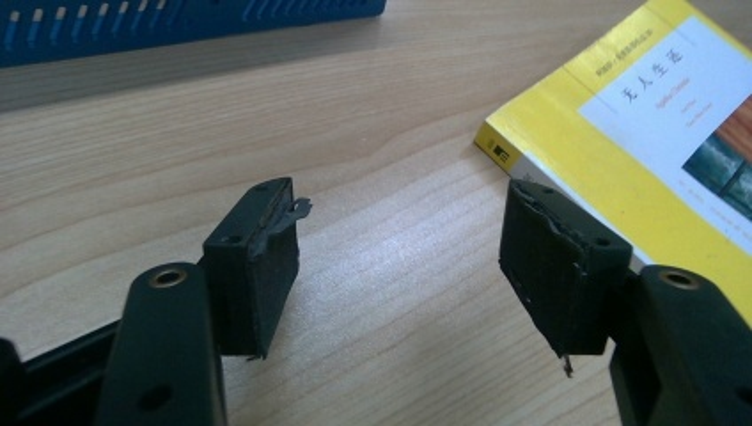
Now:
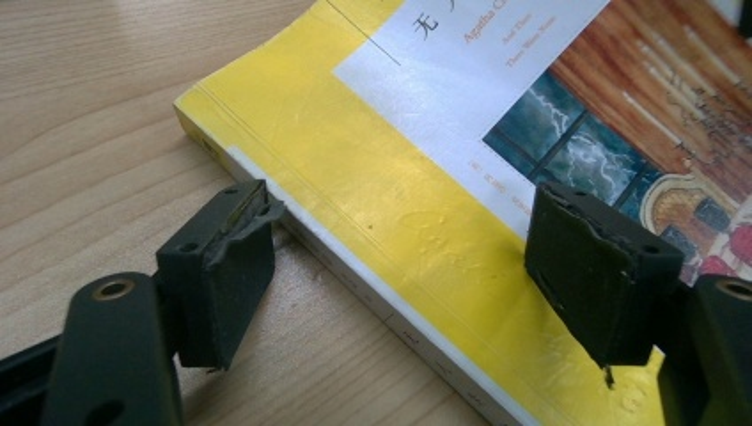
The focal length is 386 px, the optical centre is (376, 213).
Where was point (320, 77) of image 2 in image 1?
[567, 114]
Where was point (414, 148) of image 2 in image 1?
[637, 166]
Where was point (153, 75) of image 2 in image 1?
[440, 106]
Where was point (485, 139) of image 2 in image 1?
[683, 167]
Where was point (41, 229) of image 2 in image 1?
[407, 198]
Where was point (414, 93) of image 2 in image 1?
[630, 129]
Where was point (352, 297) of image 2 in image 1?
hidden
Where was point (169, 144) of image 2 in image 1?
[462, 152]
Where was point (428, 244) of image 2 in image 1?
[661, 229]
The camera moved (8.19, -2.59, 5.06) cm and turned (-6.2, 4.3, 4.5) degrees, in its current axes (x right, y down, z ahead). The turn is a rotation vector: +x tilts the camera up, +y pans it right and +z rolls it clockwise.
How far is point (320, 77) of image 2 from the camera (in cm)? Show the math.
Same point in image 1: (567, 114)
Lens distortion: small
With the camera's turn undone = (567, 114) rotated by (6.2, -4.3, -4.5) degrees = (528, 58)
Shift in x = 528 - 320 = 208 px
Pixels from centre = 528 - 376 = 152 px
Depth = (focal length × move right - pixels from centre × move ahead) / shift = (386 × 8.19 - 152 × 5.06) / 208 = (3161.34 - 769.12) / 208 = 2392.22 / 208 = 11.5 cm
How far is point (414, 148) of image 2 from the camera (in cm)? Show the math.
Same point in image 1: (637, 166)
Lens distortion: small
With the camera's turn undone = (637, 166) rotated by (6.2, -4.3, -4.5) degrees = (596, 107)
Shift in x = 596 - 414 = 182 px
Pixels from centre = 596 - 376 = 220 px
Depth = (focal length × move right - pixels from centre × move ahead) / shift = (386 × 8.19 - 220 × 5.06) / 182 = (3161.34 - 1113.2) / 182 = 2048.14 / 182 = 11.3 cm
